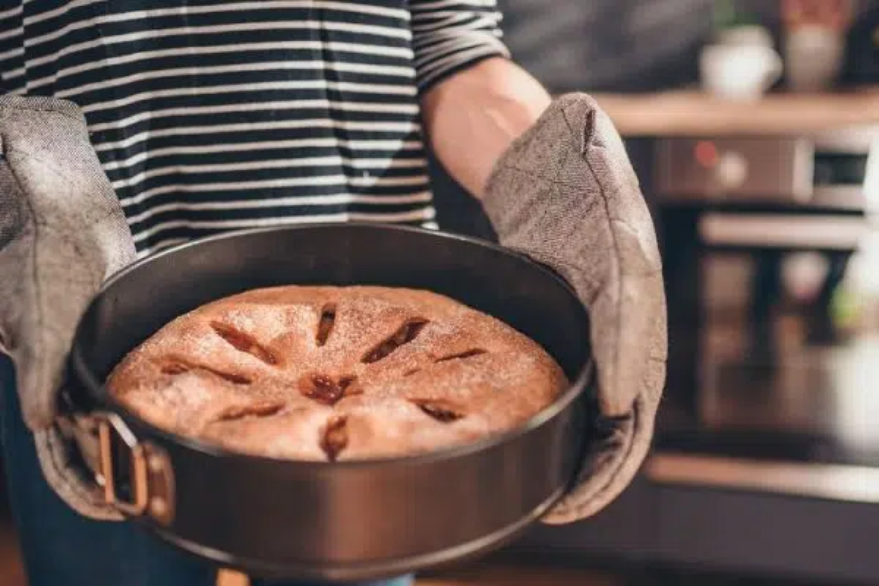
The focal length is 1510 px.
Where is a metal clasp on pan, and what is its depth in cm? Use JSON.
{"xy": [141, 476], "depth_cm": 73.3}
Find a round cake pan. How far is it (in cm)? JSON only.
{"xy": [334, 492], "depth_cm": 71.2}
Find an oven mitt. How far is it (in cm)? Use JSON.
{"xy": [604, 267], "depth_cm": 82.3}
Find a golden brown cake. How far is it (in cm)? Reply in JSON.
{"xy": [336, 374], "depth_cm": 86.0}
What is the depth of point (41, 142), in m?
0.892
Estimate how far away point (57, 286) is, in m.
0.804
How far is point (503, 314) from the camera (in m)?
0.923
